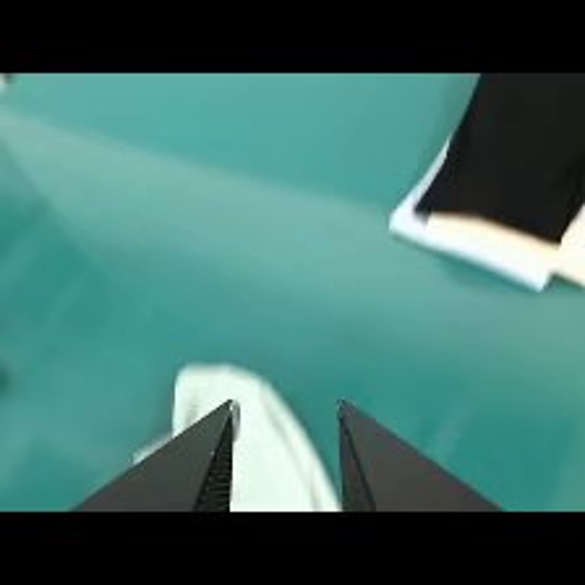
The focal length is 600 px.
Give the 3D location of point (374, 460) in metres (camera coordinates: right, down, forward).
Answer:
(0.025, 0.029, 0.126)

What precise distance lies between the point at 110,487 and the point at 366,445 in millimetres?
56

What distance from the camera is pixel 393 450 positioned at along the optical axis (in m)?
0.13

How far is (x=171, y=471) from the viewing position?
121 millimetres

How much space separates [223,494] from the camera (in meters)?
0.15

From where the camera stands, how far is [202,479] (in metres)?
0.12

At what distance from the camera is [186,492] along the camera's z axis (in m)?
0.12

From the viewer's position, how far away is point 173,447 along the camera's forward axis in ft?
0.44

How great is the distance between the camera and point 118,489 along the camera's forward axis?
0.11m

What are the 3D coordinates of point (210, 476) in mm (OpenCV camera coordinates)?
(-10, 33, 132)

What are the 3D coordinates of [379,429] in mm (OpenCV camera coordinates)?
(30, 25, 141)

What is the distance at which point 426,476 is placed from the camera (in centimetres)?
11.7

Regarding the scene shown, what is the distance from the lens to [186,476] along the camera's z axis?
12.0 cm
